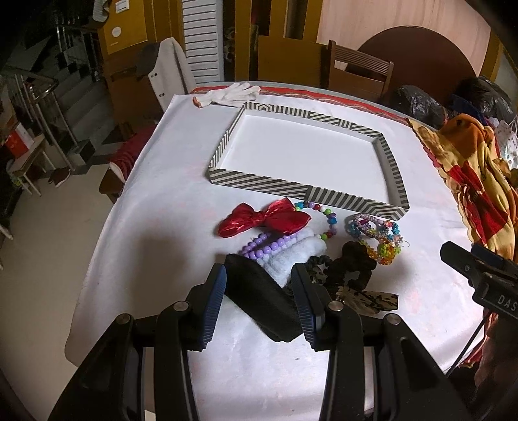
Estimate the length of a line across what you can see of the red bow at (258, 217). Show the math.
Physical span: about 10.5 cm
Endpoints: (225, 219), (308, 215)
Span in pixels = sqrt((308 - 225)^2 + (219 - 215)^2) = 83 px
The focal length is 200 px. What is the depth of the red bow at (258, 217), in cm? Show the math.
Depth = focal length * physical span / span in pixels = 200 * 10.5 / 83 = 25.3 cm
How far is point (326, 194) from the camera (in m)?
0.272
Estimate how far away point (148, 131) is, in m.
0.898
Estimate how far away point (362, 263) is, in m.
0.224
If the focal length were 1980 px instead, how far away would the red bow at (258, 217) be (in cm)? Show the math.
Depth = focal length * physical span / span in pixels = 1980 * 10.5 / 83 = 250.5 cm
